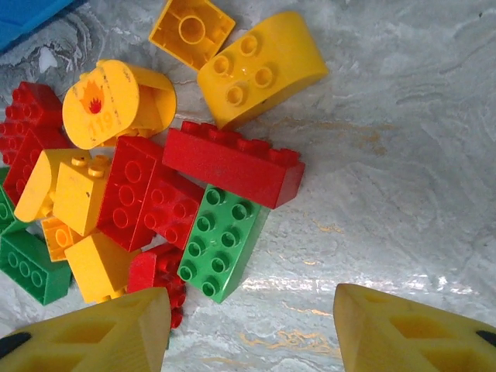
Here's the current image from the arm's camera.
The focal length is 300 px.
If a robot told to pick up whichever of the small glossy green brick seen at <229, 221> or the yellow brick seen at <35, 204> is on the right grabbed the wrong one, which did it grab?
the yellow brick
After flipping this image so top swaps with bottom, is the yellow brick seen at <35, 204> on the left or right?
left
